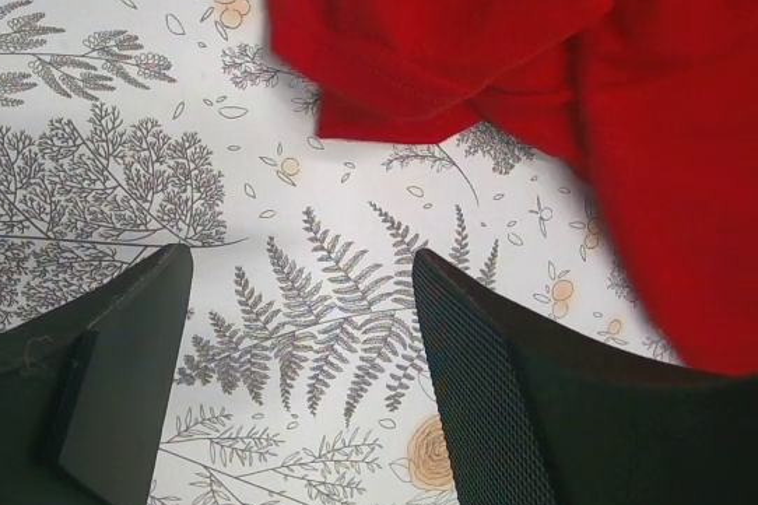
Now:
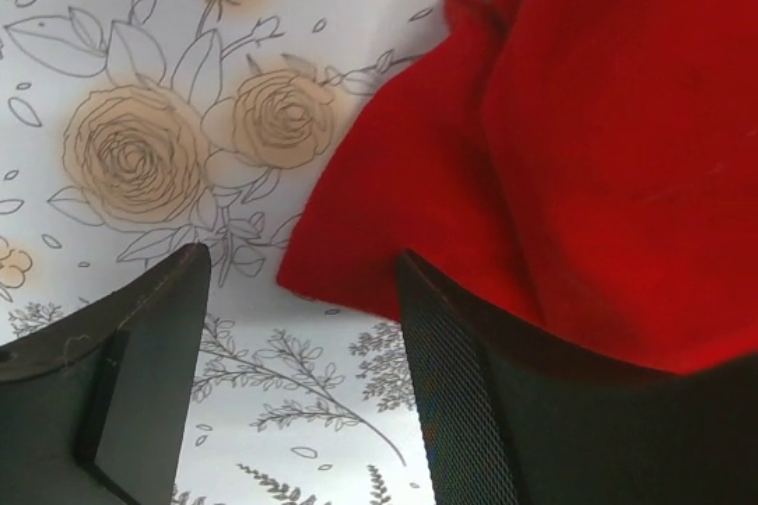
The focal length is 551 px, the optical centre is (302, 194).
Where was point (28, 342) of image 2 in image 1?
on the gripper
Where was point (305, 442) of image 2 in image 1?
[416, 182]
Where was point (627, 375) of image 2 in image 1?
on the gripper
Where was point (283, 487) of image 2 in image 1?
[397, 225]
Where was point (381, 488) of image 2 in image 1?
[462, 227]
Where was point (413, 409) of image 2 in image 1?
[485, 156]
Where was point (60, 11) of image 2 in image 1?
out of view
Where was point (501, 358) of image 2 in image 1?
on the gripper
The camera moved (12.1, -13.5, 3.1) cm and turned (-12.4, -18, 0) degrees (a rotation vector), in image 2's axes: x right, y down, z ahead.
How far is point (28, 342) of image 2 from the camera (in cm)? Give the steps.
Match in image 1: it moves with the camera, so can't triangulate
Depth by eye ≈ 8.4 cm
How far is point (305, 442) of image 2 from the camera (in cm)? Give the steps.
Match in image 1: (416, 182)
Lens distortion: small
Corrected for the turn = (416, 182) rotated by (12.4, 18, 0) degrees = (624, 50)
Parallax in y = 50 - 442 = -392 px
Pixels from centre = 50 - 194 = -144 px
Depth = (focal length * move down - pixels from centre * move ahead) / parallax = (551 * (-13.5) - (-144) * 3.1) / (-392) = (-7438.5 - (-446.4)) / (-392) = -6992.1 / (-392) = 17.8 cm
